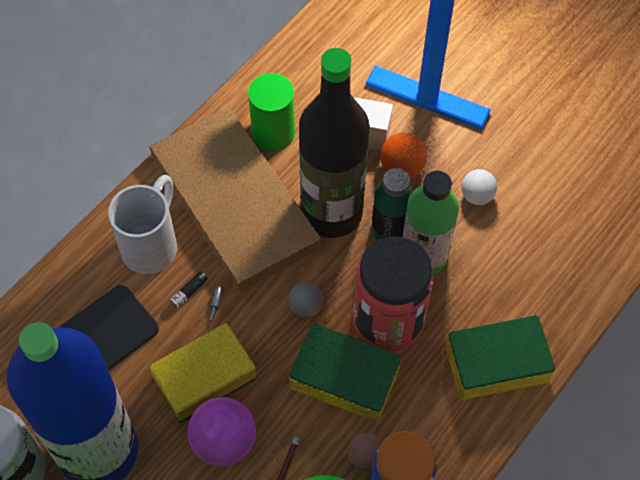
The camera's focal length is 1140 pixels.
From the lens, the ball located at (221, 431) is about 1.18 meters away.
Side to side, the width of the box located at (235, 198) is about 0.11 meters.
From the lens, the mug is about 1.35 meters away.
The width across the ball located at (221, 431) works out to 0.07 meters.
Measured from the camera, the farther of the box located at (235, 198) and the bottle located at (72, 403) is the box.
